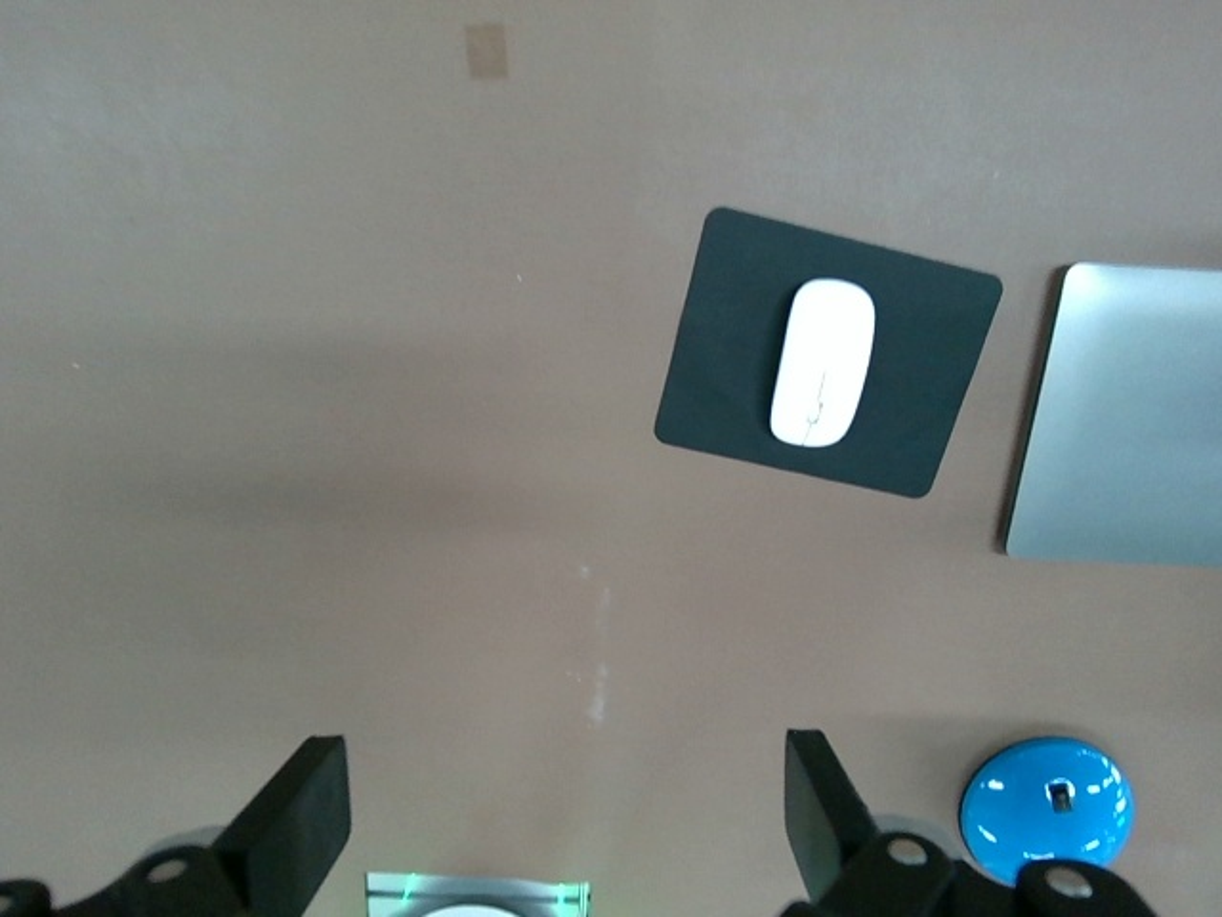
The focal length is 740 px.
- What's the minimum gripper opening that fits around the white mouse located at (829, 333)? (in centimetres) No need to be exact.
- Close to 6 centimetres.
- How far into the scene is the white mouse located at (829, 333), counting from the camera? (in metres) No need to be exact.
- Estimated at 0.48 metres.
